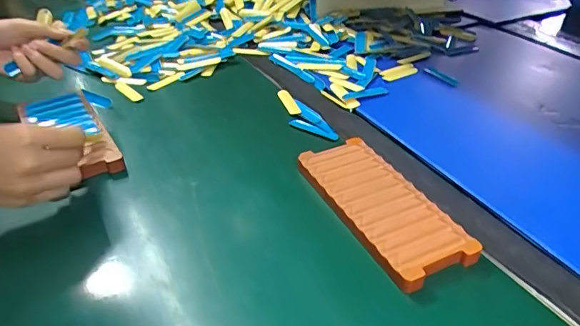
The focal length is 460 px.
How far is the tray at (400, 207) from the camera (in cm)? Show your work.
Opposite edges: (308, 151), (432, 274)
Real span ≈ 15.4 cm
Apparent span = √((432 - 308)² + (274 - 151)²) = 175 px
Distance = focal length × real span / apparent span = 460 × 15.4 / 175 = 40.5 cm
